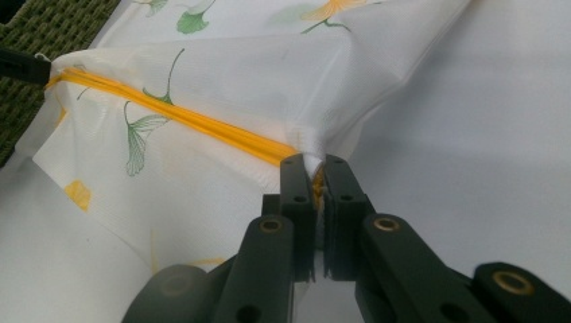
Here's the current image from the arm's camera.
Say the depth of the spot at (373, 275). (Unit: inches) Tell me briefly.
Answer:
From where the picture was taken, the spot at (373, 275) is about 2.6 inches away.
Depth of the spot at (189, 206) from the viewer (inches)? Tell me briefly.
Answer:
In this image, the depth of the spot at (189, 206) is roughly 7.0 inches.
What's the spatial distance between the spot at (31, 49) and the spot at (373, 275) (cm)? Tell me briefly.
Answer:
Measured in 3D, the distance from the spot at (31, 49) to the spot at (373, 275) is 45.8 centimetres.
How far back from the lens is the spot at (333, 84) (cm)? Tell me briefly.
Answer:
The estimated depth of the spot at (333, 84) from the camera is 13.3 centimetres.
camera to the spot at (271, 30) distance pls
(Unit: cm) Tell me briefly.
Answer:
The spot at (271, 30) has a depth from the camera of 25.1 centimetres.
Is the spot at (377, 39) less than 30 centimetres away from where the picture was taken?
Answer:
Yes
